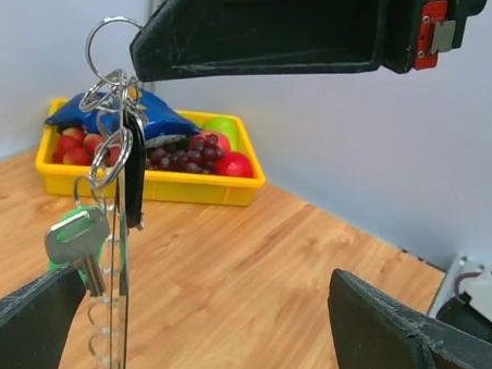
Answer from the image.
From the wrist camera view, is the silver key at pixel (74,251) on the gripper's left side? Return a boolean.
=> True
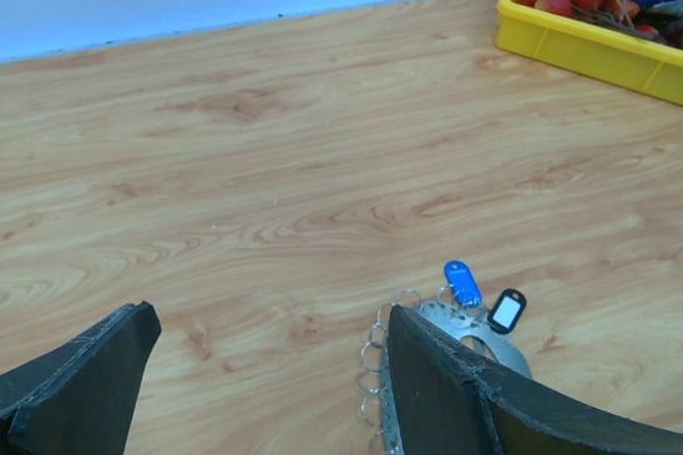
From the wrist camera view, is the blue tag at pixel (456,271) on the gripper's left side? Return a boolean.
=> False
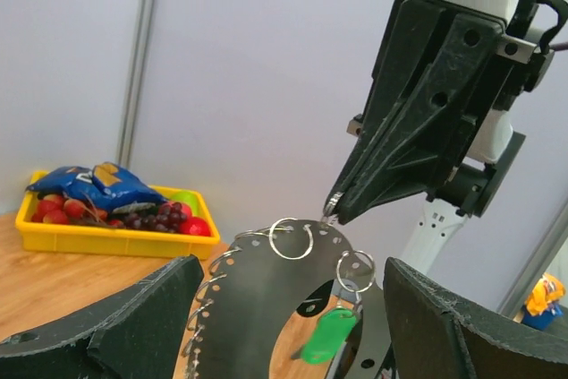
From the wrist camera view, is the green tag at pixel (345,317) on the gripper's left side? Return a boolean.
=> False
